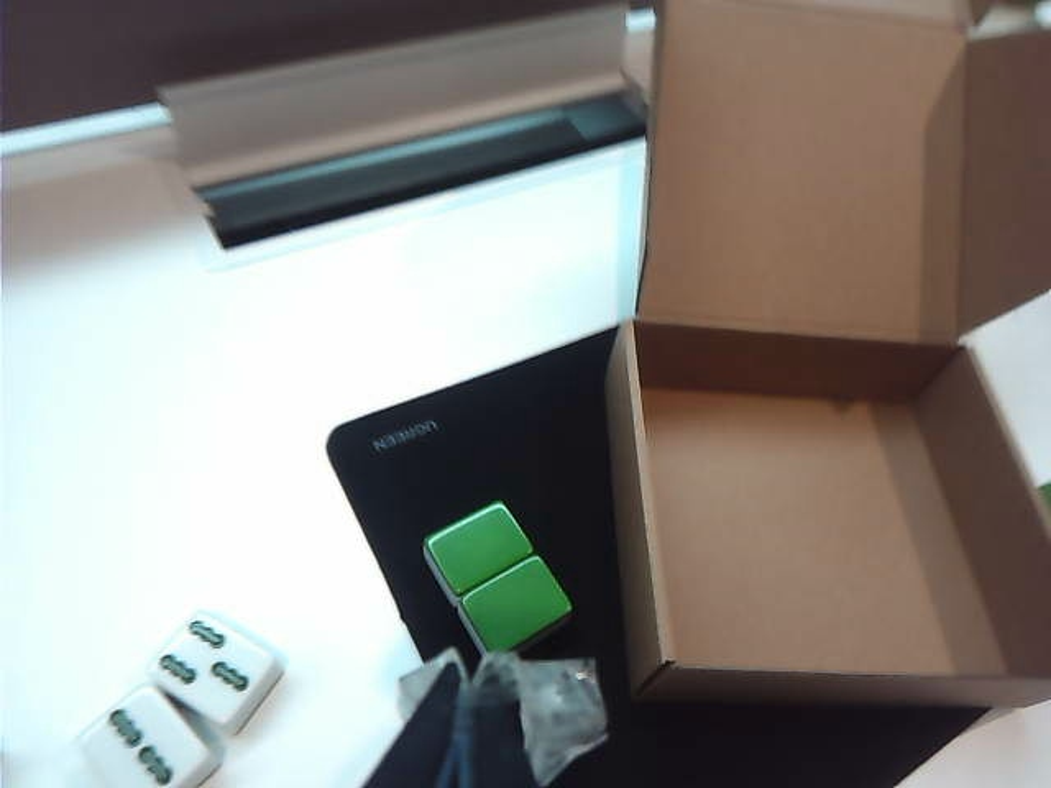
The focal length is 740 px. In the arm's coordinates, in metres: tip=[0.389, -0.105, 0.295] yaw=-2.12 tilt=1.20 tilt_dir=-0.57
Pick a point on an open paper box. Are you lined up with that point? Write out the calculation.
Open paper box: pixel (789, 511)
Going straight down, the gripper lands: below the picture
Offset right in the picture: about 0.163 m
Offset up in the picture: about 0.186 m
Picture right, in the arm's axes = (cos(yaw), sin(yaw)) = (cos(-2.12), sin(-2.12)) = (-0.522, -0.853)
Picture up, in the arm's axes = (-sin(yaw), cos(yaw)) = (0.853, -0.522)
Move = offset right * picture right + offset up * picture up = 0.163 * (-0.522, -0.853) + 0.186 * (0.853, -0.522) = (0.074, -0.236) m
Target = tip + move = (0.389, -0.105) + (0.074, -0.236) = (0.463, -0.341) m
Distance to move = sqrt(0.074^2 + (-0.236)^2) = 0.247 m
Lined up (within 0.02 m)? 0.247 >= 0.02, so no
